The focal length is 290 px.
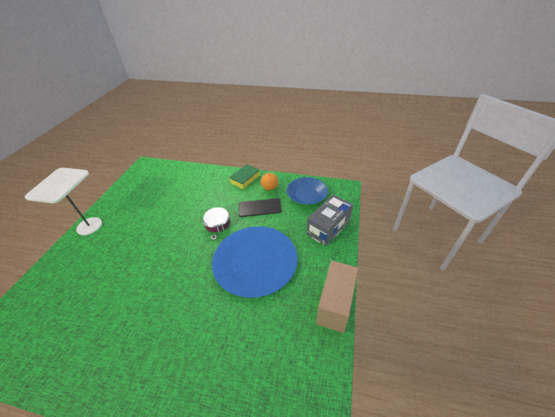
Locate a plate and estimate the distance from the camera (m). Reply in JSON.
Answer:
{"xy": [306, 190], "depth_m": 1.026}

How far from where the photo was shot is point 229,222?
3.004 ft

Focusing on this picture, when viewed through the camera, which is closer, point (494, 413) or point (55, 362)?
point (55, 362)

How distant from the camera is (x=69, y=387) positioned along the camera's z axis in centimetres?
61.1

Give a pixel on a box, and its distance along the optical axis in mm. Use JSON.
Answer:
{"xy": [337, 297], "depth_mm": 642}

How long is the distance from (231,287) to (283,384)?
259 millimetres

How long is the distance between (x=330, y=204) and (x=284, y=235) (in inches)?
6.68

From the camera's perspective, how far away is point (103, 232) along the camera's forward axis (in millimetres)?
927

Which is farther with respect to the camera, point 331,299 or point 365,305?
point 365,305

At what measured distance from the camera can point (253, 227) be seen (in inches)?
35.31

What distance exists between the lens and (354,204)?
3.187 feet

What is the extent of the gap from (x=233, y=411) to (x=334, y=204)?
22.53 inches

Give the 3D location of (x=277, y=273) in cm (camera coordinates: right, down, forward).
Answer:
(-0.1, 17.7, 78.3)

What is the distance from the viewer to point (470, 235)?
1.940m

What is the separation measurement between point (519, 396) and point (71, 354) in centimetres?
175.1

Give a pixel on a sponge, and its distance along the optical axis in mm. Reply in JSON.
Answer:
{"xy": [244, 176], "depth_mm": 1061}

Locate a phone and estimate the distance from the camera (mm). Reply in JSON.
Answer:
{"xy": [259, 207], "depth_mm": 969}

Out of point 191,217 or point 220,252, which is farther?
point 191,217

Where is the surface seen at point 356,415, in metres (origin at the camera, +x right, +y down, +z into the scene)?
(0.348, 0.908, 1.255)

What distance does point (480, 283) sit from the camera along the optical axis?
1.684 metres

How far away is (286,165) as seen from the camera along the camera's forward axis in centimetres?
258.6
